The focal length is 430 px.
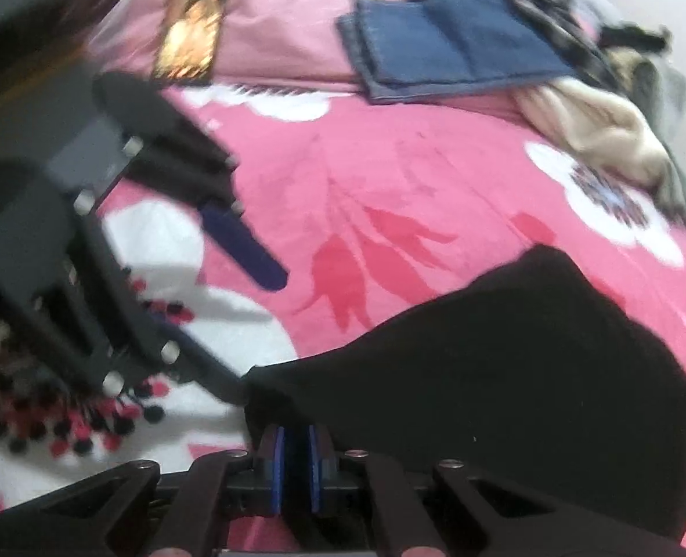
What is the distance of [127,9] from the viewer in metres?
0.435

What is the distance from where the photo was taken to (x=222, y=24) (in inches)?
18.11

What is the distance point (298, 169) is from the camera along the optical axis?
0.351 metres

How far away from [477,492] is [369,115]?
44.2 centimetres

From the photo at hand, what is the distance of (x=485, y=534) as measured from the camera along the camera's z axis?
2.25 inches

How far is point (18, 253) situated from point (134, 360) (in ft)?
0.178

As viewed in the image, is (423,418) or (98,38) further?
(98,38)

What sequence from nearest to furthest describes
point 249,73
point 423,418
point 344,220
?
1. point 423,418
2. point 344,220
3. point 249,73

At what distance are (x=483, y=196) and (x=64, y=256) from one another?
1.151 feet

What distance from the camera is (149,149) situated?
0.550 feet

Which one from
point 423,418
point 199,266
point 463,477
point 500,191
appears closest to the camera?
point 463,477

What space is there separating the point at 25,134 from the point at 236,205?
10.8 centimetres

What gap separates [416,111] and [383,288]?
31.3cm

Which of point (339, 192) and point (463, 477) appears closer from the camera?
point (463, 477)

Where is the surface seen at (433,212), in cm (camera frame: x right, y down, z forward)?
(7.4, -5.5, 34.6)

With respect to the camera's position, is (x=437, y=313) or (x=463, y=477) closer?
(x=463, y=477)

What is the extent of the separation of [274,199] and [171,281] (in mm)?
108

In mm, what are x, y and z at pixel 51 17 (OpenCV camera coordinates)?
(-79, -78, 85)

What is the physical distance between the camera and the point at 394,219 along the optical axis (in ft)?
1.073

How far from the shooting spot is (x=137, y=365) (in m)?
0.134

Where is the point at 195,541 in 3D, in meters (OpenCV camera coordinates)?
(-0.022, 0.040, 0.055)

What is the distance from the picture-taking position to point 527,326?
0.806ft

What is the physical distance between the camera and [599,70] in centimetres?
48.5
